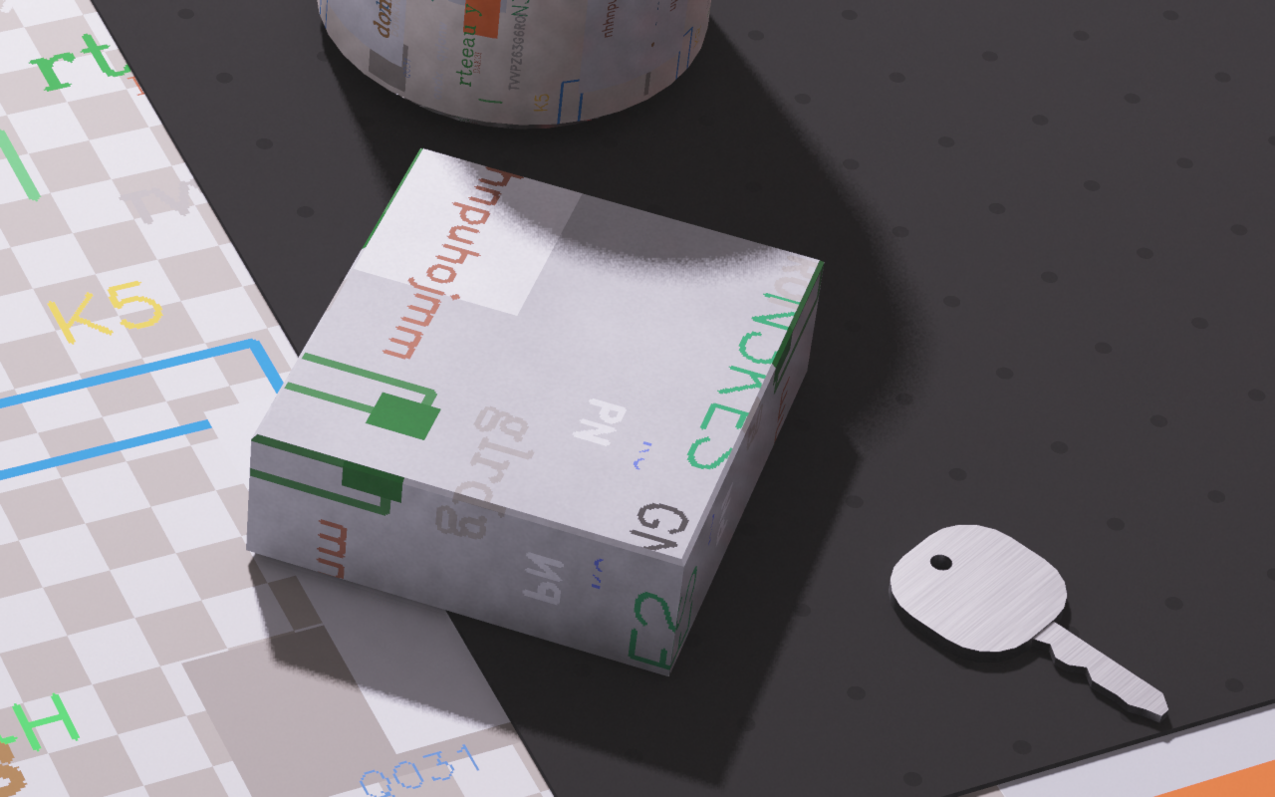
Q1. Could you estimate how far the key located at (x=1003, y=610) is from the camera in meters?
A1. 0.786 m.

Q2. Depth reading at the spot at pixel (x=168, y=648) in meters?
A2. 0.767 m.

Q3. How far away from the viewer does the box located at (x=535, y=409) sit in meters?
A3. 0.776 m.

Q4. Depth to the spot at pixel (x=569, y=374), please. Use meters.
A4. 0.783 m.

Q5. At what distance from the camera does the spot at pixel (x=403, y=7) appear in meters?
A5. 0.855 m.

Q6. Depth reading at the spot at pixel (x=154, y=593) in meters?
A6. 0.777 m.

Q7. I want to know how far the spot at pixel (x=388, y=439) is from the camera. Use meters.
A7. 0.767 m.

